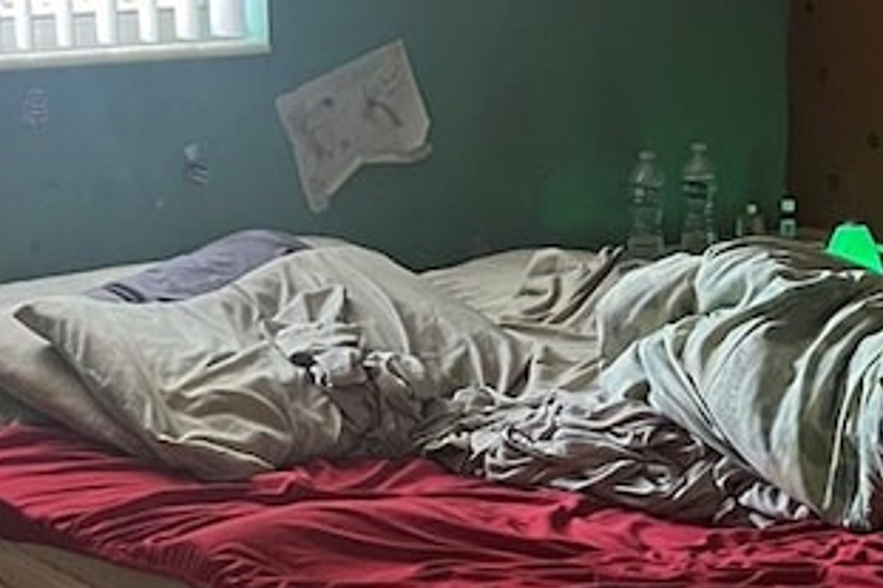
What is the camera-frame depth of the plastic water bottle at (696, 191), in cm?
366.4
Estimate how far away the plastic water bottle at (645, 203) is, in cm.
363.3
